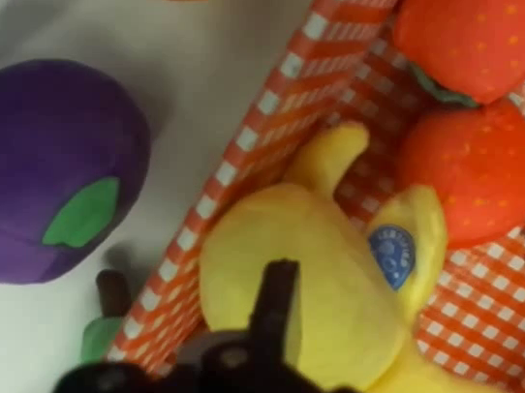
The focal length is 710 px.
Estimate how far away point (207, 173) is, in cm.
28.3
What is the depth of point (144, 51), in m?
0.264
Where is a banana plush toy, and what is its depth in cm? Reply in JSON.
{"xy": [362, 295], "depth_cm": 18.6}
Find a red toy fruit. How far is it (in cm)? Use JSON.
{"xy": [470, 152], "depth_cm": 22.1}
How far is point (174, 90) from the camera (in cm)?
26.9
